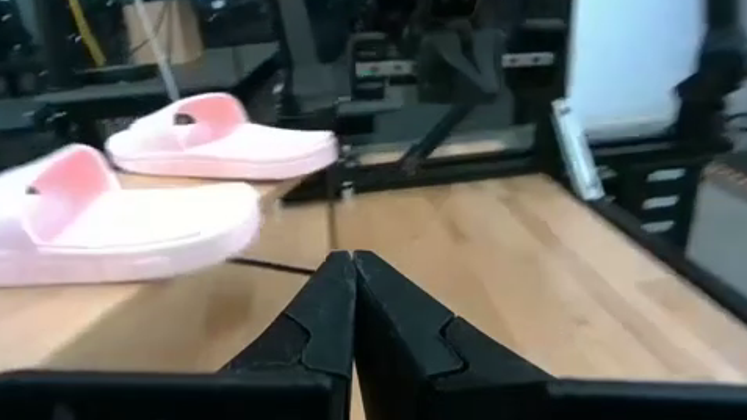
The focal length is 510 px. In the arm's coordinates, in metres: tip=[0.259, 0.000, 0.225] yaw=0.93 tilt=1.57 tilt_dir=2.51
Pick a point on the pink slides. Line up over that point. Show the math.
Pink slides: at (90, 218)
Going straight down, the gripper lands: below the picture
Gap right in the picture ≈ -0.161 m
Gap up in the picture ≈ 0.208 m
Picture right, in the arm's axes = (cos(yaw), sin(yaw)) = (cos(0.93), sin(0.93)) = (0.598, 0.802)
Picture up, in the arm's axes = (-sin(yaw), cos(yaw)) = (-0.802, 0.598)
Move = gap right * picture right + gap up * picture up = -0.161 * (0.598, 0.802) + 0.208 * (-0.802, 0.598) = (-0.263, -0.005) m
New position = tip + move = (0.259, 0.000) + (-0.263, -0.005) = (-0.004, -0.005) m
Length of the move = sqrt((-0.263)^2 + (-0.005)^2) = 0.263 m
Lined up to begin with (within 0.02 m)? 0.263 >= 0.02, so no
